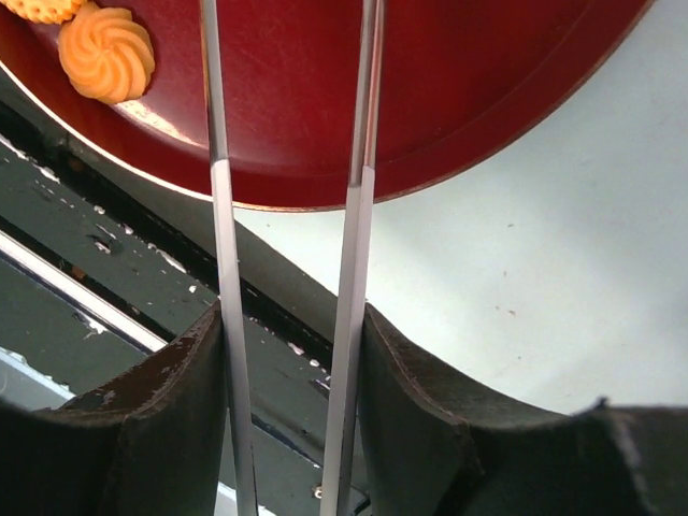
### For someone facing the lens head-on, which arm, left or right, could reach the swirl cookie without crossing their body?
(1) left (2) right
(2) right

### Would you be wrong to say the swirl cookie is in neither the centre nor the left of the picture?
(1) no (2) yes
(2) yes

